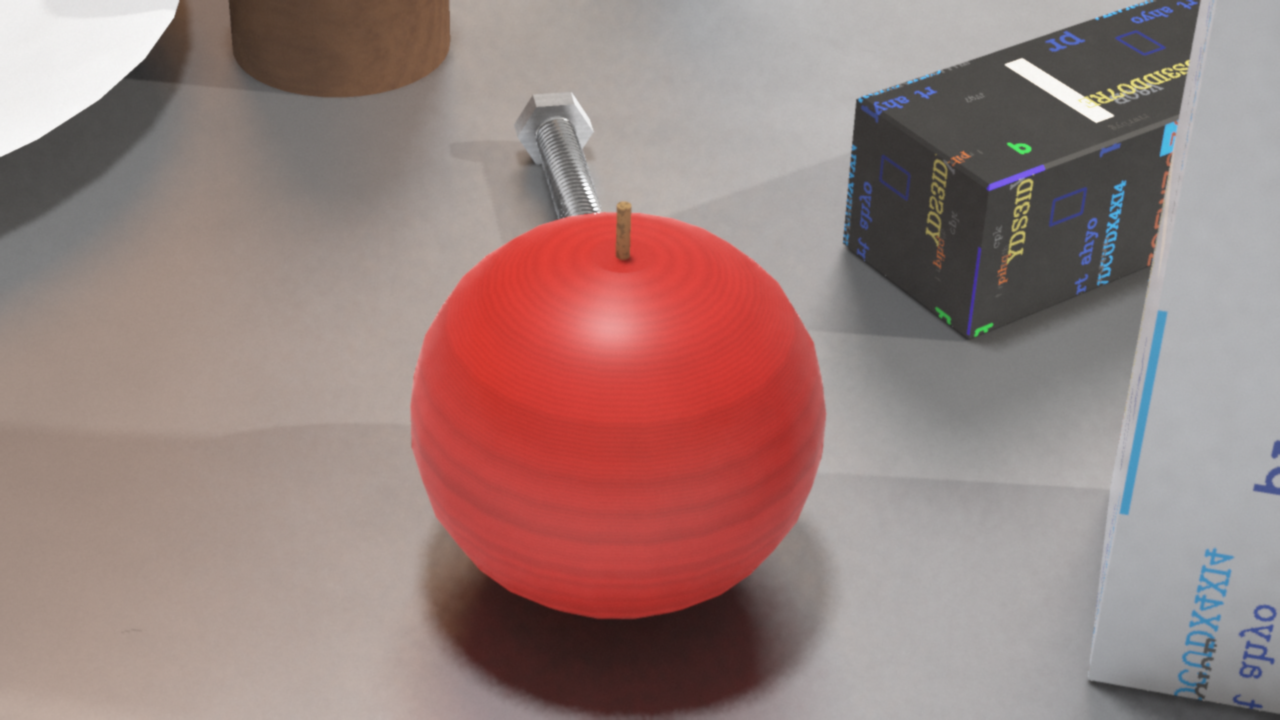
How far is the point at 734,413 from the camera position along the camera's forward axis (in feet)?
1.31

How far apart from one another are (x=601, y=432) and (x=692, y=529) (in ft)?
0.08

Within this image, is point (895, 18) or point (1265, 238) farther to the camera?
point (895, 18)

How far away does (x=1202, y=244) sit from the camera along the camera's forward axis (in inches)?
14.61

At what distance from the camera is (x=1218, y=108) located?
357 mm

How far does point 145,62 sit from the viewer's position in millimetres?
598

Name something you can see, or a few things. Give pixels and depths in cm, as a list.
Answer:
- bolt (560, 150): 54.6 cm

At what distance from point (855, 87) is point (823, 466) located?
0.500ft

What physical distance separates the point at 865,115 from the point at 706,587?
142mm

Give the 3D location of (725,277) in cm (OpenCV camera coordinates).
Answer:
(1.5, -1.4, 41.2)

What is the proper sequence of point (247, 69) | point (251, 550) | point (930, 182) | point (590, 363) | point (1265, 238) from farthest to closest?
point (247, 69)
point (930, 182)
point (251, 550)
point (590, 363)
point (1265, 238)

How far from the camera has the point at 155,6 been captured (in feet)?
1.91

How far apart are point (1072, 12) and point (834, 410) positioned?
0.19 metres

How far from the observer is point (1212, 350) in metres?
0.38

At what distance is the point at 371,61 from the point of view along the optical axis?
1.912 ft

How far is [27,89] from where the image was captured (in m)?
0.56

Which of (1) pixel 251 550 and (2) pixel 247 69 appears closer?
(1) pixel 251 550

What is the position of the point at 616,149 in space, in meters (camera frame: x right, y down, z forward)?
(-0.006, -0.050, 0.571)
